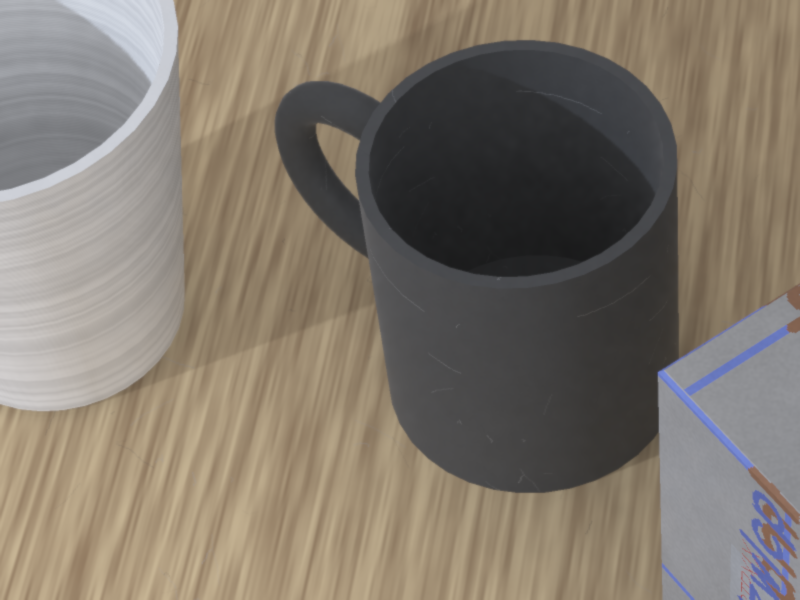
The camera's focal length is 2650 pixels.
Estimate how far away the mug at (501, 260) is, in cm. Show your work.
Physical size ≈ 10.5 cm
Endpoints: (457, 51), (551, 491)
Size in the image = √((551 − 457)² + (491 − 51)²) = 450 px
Distance = focal length × physical size ÷ size in the image = 2650 × 10.5 ÷ 450 = 61.8 cm
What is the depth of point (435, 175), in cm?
61.8
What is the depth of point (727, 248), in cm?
65.5
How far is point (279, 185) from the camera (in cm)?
68.0
